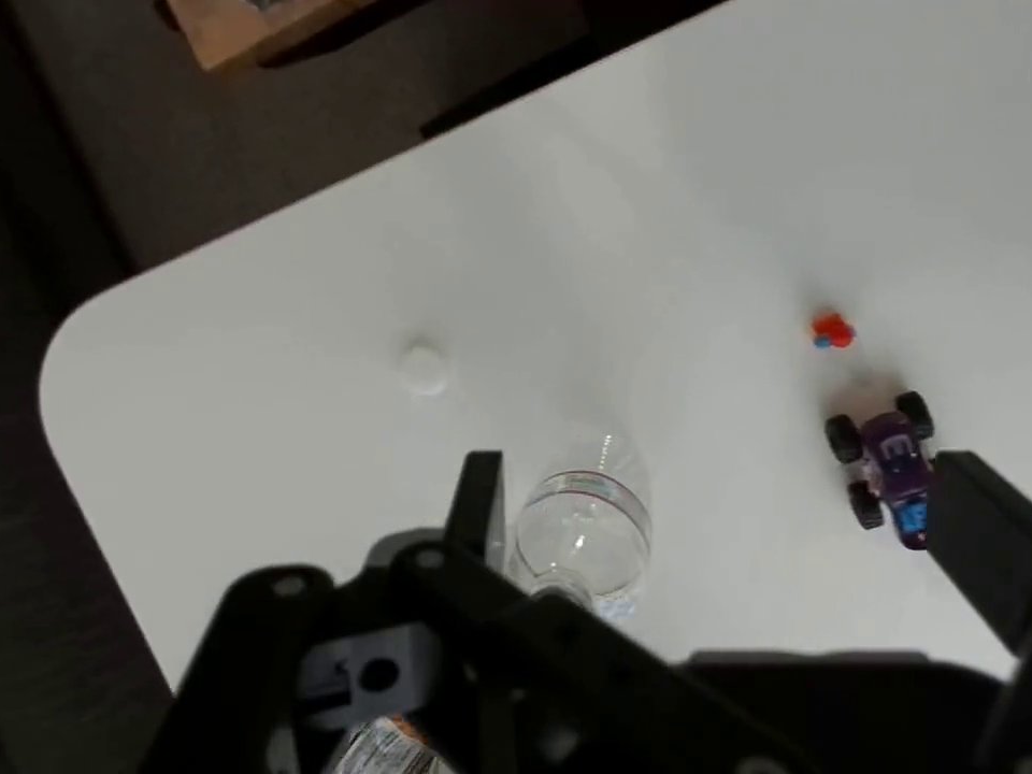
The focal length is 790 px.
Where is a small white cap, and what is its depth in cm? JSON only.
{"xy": [425, 369], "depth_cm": 47.3}
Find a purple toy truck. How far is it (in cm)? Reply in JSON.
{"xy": [893, 462], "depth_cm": 41.0}
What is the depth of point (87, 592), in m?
0.85
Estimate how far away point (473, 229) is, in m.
0.46
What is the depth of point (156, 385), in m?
0.50
